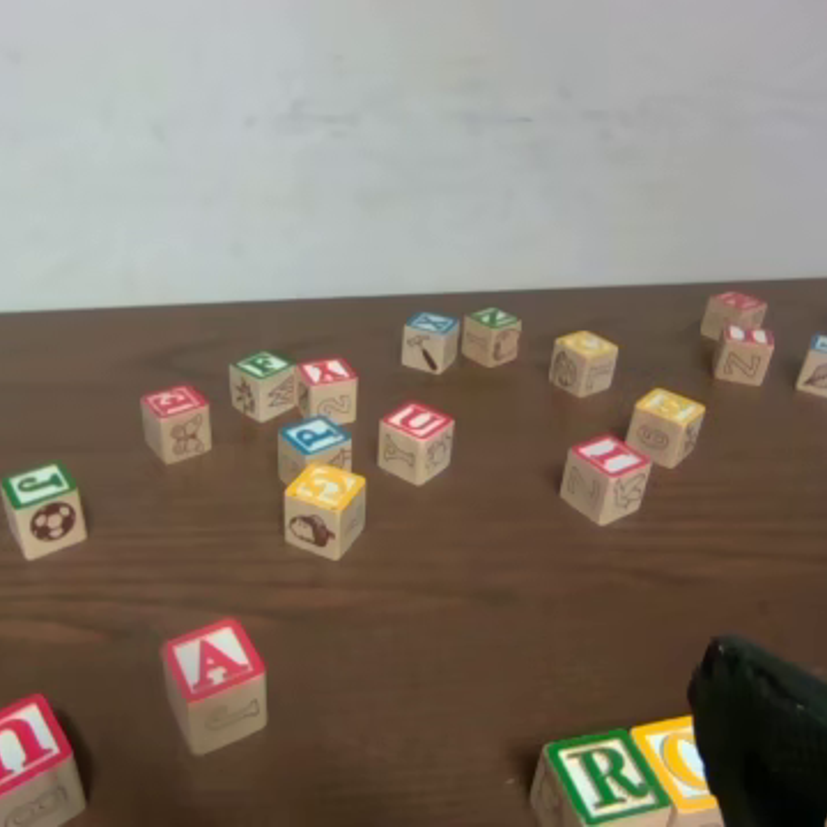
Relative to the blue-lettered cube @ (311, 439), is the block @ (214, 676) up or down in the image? Down.
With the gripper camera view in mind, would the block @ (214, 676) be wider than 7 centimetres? No.
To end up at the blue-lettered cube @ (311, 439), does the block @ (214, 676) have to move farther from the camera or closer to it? Farther.
